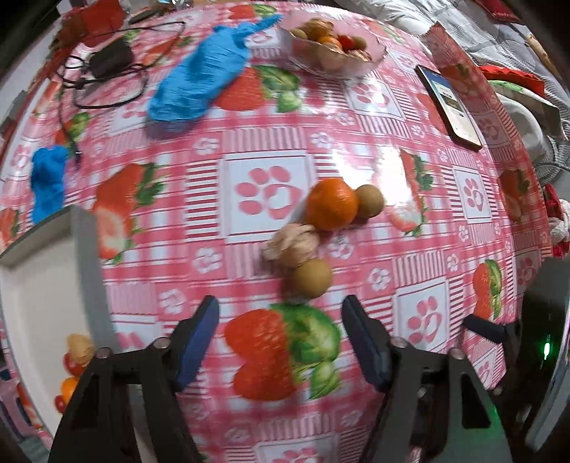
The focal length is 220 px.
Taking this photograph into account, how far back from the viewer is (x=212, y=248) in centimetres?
15.3

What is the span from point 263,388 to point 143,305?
111 mm

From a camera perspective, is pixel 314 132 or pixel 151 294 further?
pixel 314 132

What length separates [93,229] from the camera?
136 mm

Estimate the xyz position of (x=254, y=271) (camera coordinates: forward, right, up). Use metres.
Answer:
(0.153, -0.018, -0.020)

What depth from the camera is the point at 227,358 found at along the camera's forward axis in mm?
141

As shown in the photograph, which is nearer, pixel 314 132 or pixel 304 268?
pixel 304 268

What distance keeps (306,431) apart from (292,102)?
11.73 inches

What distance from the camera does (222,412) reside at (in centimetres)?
13.2

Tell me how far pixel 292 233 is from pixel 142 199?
125 mm

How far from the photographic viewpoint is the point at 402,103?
201 millimetres

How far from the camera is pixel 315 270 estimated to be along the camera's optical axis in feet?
0.445

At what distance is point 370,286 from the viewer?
0.159 meters

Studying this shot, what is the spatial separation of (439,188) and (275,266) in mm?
191

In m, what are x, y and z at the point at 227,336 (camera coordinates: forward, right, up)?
(0.144, -0.037, -0.066)

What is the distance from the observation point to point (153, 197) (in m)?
0.153

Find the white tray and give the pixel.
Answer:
(43,303)
